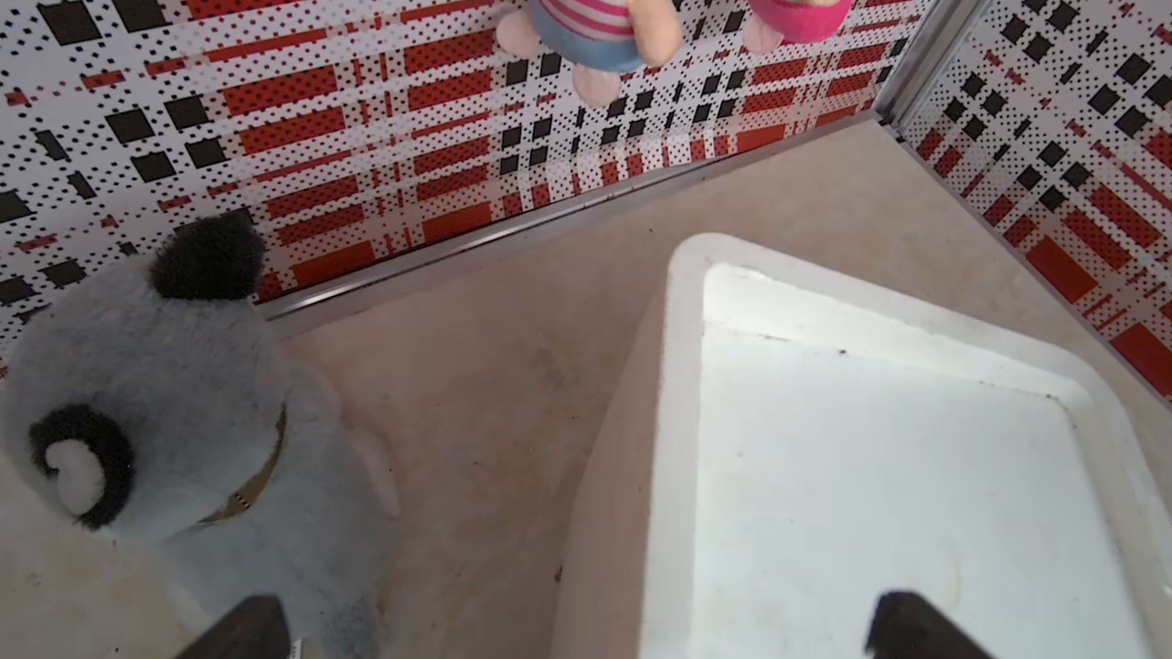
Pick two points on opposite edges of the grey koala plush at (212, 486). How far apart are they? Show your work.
Actual size: about 21.7 cm
Edges: (92, 276), (299, 637)
Size in the image = sqrt((299 - 92)^2 + (637 - 276)^2) = 416 px
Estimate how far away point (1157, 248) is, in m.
0.603
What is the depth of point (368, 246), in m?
0.562
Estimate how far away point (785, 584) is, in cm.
19.5
